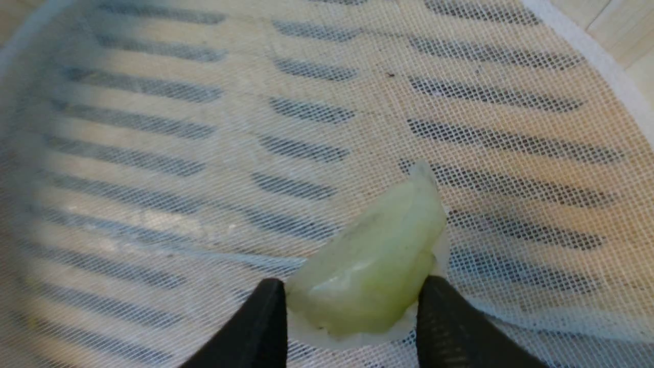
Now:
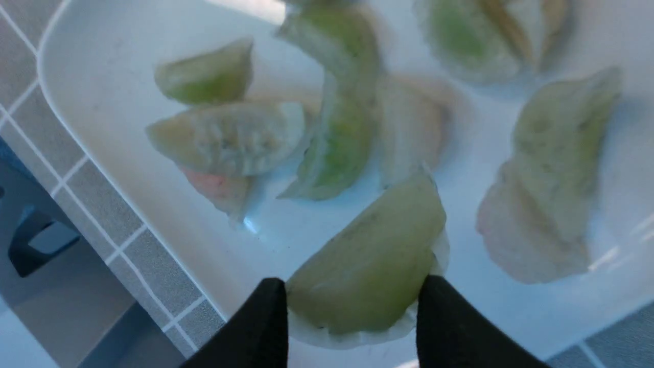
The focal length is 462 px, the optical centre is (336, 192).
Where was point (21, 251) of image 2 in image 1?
out of view
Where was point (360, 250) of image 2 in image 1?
moved
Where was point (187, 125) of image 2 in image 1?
out of view
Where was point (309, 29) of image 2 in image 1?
out of view
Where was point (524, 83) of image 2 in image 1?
out of view
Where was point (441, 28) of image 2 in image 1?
out of view
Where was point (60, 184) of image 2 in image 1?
out of view
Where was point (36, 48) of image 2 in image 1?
out of view
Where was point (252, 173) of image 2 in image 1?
out of view
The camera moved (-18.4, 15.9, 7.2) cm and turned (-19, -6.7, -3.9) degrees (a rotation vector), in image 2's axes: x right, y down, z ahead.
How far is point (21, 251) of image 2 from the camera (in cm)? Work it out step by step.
In image 1: out of view, so can't triangulate
Depth by eye: about 44.0 cm
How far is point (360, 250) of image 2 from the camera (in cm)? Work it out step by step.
In image 1: it moved, so can't triangulate
Depth by eye: about 11.9 cm
